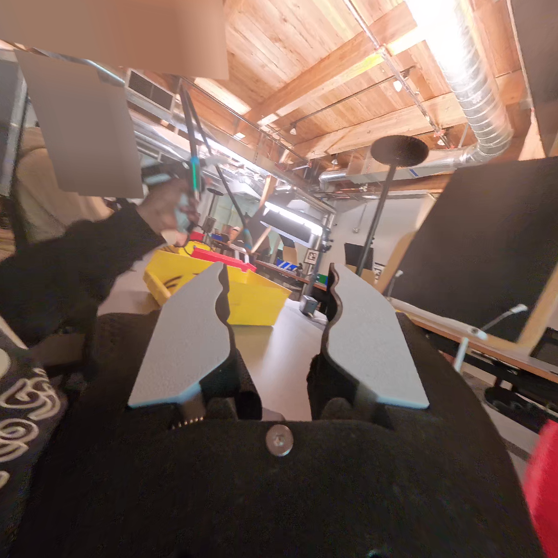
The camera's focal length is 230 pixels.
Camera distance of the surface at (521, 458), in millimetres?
I'd say 369mm.
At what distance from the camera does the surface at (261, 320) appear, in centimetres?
I'd say 57.6cm.
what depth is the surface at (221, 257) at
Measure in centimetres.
Roughly 110.0cm from the viewpoint.
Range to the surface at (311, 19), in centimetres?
Maybe 256.1cm.
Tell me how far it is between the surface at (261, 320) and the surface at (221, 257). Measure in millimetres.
Approximately 607mm.
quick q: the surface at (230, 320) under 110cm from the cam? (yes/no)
yes
